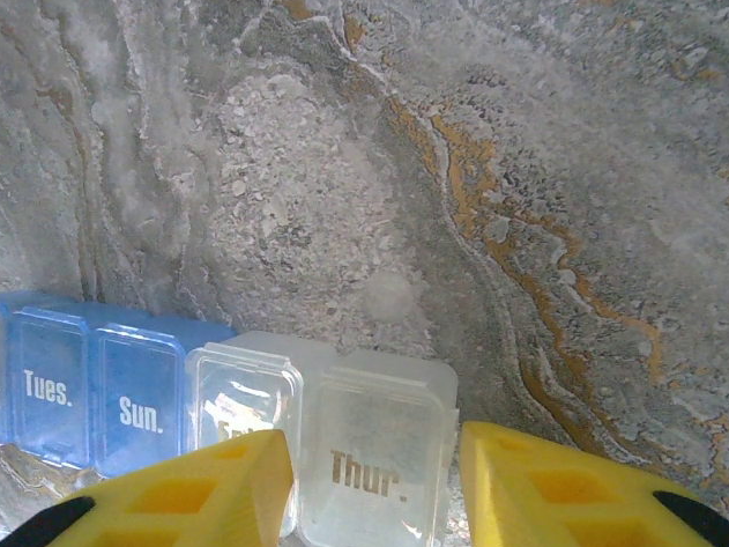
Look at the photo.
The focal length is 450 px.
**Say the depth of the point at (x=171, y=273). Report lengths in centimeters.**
12.6cm

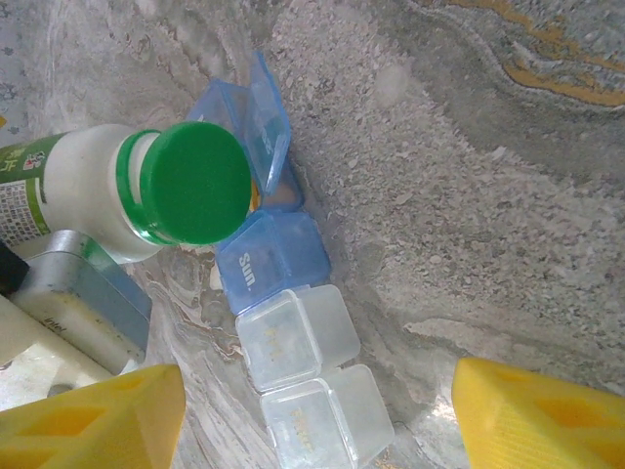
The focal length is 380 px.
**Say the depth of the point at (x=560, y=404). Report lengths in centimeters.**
7.1cm

